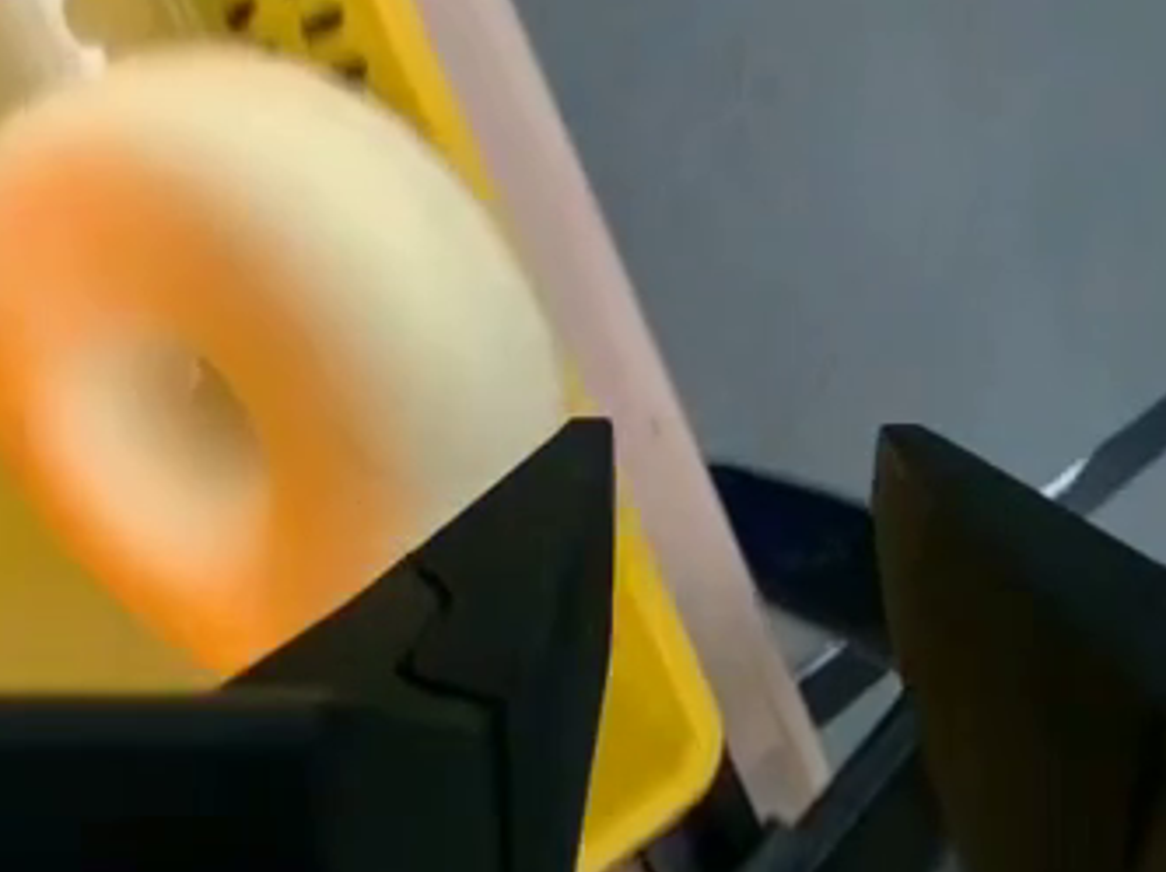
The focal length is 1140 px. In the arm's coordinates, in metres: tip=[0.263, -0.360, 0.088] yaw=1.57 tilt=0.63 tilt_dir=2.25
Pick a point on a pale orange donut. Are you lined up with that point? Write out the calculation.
Pale orange donut: at (239, 355)
Spot straight below the gripper: (426, 395)
Error right in the image ≈ -0.040 m
Error up in the image ≈ 0.010 m
Image right, in the arm's axes = (cos(yaw), sin(yaw)) = (cos(1.57), sin(1.57)) = (0.001, 1.000)
Image up, in the arm's axes = (-sin(yaw), cos(yaw)) = (-1.000, 0.001)
Move = error right * image right + error up * image up = -0.040 * (0.001, 1.000) + 0.010 * (-1.000, 0.001) = (-0.010, -0.040) m
Goal = tip + move = (0.263, -0.360) + (-0.010, -0.040) = (0.253, -0.400) m
Distance to move = sqrt((-0.010)^2 + (-0.040)^2) = 0.041 m
Lined up (within 0.02 m)? 0.041 >= 0.02, so no
